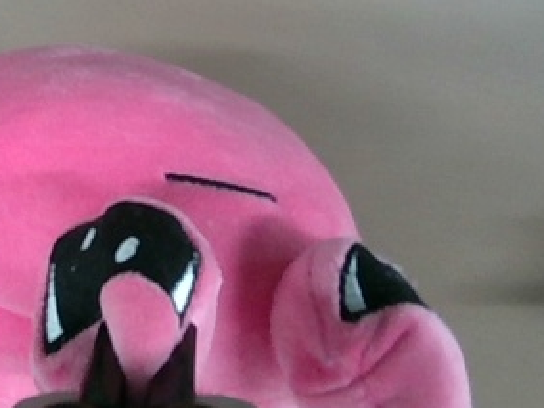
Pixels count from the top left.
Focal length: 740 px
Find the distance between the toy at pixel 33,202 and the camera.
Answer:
188mm
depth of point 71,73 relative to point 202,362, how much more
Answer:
27mm
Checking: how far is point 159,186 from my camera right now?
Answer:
193mm
